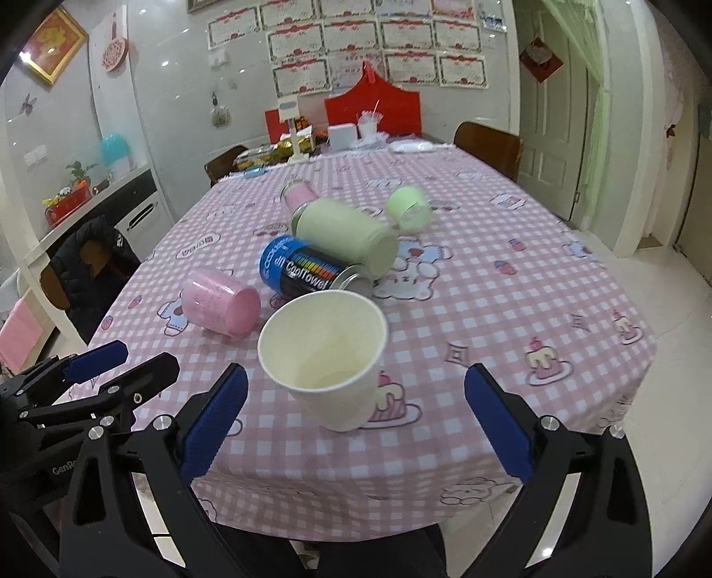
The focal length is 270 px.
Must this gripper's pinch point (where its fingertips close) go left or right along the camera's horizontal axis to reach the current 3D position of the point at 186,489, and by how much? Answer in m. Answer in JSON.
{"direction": "left", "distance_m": 0.043}

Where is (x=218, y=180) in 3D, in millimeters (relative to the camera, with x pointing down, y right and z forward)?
(-381, -478, 820)

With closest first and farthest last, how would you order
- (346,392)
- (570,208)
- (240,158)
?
(346,392) < (240,158) < (570,208)

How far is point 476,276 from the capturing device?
0.30m

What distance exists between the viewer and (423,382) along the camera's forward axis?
0.692 ft

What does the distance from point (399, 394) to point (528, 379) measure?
0.11m

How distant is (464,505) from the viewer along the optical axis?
204 mm

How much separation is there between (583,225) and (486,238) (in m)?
2.17

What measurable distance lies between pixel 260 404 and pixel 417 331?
0.514ft

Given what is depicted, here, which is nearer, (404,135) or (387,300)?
(387,300)

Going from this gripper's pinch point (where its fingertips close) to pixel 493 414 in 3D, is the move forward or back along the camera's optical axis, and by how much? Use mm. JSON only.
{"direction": "back", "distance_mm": 44}

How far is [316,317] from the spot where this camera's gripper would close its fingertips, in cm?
6.0

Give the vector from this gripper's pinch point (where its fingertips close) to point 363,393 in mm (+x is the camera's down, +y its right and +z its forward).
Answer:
(21, 3, 15)

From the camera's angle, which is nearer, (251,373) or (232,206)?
(251,373)

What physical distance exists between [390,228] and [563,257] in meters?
0.26

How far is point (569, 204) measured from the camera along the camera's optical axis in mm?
1691

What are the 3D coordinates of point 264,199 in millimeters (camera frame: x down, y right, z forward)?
(-205, -207, 582)

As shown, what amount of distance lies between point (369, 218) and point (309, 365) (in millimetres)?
173

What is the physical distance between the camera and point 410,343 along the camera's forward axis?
0.24 m

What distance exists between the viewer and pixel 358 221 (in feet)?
0.93

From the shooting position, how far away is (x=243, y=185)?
71.7cm

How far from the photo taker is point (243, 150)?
1.07 m

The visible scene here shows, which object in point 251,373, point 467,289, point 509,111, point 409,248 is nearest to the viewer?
point 251,373

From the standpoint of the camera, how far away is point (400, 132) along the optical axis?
3.463 feet

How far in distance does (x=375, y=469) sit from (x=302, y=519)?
19.9 centimetres

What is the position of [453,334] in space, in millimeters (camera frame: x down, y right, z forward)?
(42, 92, 244)

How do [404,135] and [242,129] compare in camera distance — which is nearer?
[404,135]
